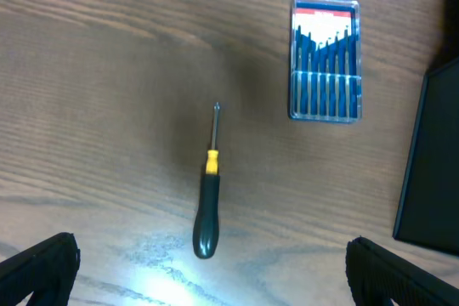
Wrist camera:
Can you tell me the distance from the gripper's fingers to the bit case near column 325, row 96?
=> About 23.6 cm straight-line.
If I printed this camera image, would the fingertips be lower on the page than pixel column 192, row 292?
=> No.
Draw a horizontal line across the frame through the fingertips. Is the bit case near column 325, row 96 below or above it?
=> In the frame, the bit case near column 325, row 96 is above the fingertips.
